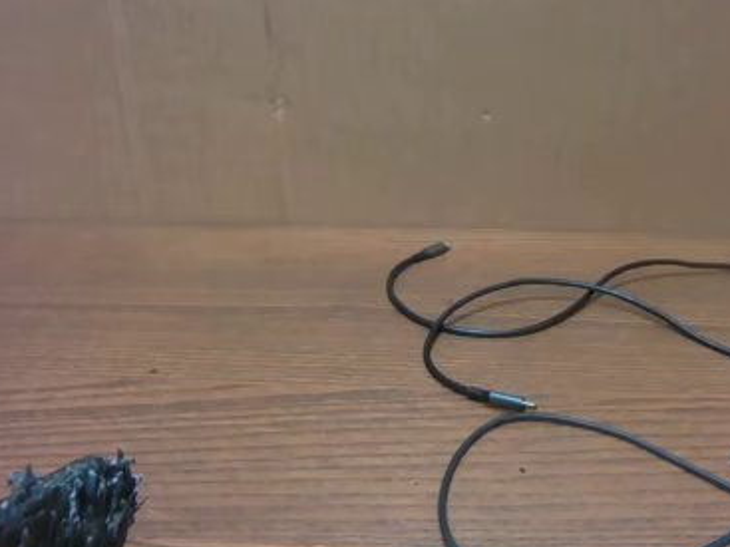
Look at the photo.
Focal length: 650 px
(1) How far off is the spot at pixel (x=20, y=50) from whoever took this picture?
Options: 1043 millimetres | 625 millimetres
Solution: 625 millimetres
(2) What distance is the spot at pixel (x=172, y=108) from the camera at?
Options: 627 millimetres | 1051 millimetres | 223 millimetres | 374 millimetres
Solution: 627 millimetres
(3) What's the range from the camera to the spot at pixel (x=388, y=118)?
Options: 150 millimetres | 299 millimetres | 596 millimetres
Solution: 596 millimetres
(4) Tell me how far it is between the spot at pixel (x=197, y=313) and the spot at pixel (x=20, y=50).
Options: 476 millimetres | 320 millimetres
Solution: 320 millimetres
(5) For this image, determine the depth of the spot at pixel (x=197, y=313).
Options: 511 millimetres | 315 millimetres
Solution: 511 millimetres
